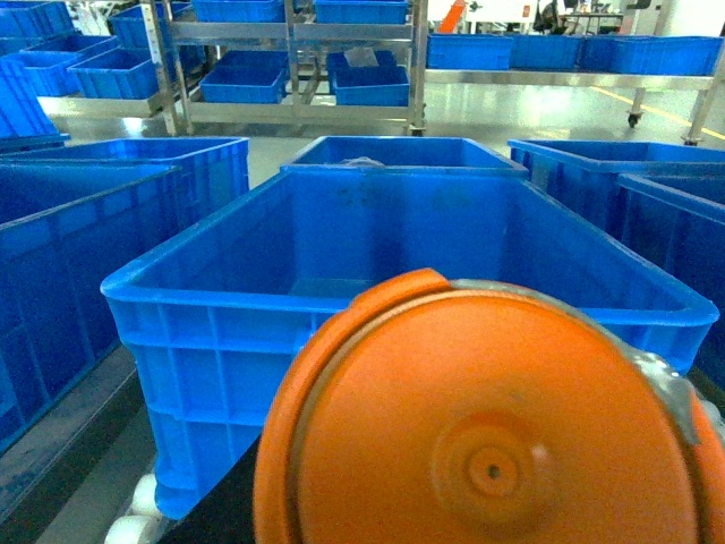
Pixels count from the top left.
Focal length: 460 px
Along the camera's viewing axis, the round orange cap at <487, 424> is 7 centimetres out.
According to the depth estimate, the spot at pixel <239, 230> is 42 centimetres from the camera.
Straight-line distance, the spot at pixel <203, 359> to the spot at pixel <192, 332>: 2 centimetres.
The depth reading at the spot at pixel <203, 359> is 25 centimetres.
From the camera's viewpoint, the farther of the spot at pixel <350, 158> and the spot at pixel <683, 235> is the spot at pixel <350, 158>.
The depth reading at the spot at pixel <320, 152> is 93 centimetres.
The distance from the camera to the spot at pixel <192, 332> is 24 centimetres.
